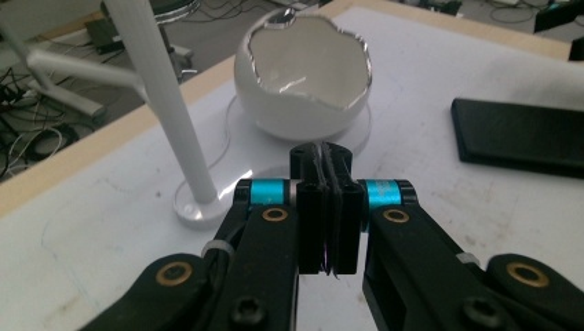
- What distance separates the point at x=135, y=242 from the point at x=353, y=229? Measure in centimetres. A rough figure will do.
- ~23 centimetres.
- Quick one: the point at x=306, y=33 nearer the lens than the point at x=124, y=57?
- Yep.
- Range to the point at x=340, y=54? Measure in centimetres. A rough figure will do.
- ~32 centimetres.
- Can you tell if the point at x=353, y=229 is closer to the camera than the point at x=210, y=202?
- Yep.
- Determine the distance from the point at x=210, y=202 to the point at x=340, y=54. Measure in centimetres. A rough figure will do.
- ~20 centimetres.
